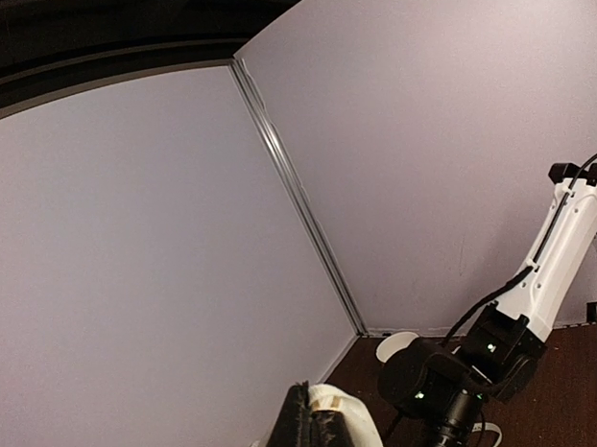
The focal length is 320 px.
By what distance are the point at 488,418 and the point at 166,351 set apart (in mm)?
667

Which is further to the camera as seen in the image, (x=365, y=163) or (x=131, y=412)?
(x=365, y=163)

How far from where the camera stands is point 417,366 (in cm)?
25.2

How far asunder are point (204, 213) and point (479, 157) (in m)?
0.641

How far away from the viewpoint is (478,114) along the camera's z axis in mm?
573

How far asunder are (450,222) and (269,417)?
2.195ft

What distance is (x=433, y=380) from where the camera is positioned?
0.808 ft

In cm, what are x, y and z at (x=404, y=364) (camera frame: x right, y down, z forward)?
(9.7, 13.0, 26.7)

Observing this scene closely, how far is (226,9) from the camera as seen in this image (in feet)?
4.746

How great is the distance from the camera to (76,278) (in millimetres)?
521

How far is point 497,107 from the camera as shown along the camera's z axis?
0.540 meters

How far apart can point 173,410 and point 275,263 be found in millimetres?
461

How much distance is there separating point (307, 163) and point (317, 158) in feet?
0.126

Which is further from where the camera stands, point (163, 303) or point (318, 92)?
point (318, 92)

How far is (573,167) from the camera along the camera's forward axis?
0.282m

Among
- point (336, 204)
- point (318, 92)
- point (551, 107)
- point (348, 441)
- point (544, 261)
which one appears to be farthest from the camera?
point (336, 204)

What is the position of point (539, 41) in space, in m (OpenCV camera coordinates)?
(0.456, -0.353, 0.429)

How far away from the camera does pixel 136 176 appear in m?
0.656

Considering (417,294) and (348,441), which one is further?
(417,294)

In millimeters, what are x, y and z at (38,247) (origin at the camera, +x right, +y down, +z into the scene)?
(-497, 40, 481)

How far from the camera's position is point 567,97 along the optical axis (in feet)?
1.443

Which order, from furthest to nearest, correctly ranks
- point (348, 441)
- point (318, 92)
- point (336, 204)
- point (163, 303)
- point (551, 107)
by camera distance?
point (336, 204) → point (318, 92) → point (163, 303) → point (551, 107) → point (348, 441)

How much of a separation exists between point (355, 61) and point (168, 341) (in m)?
0.756
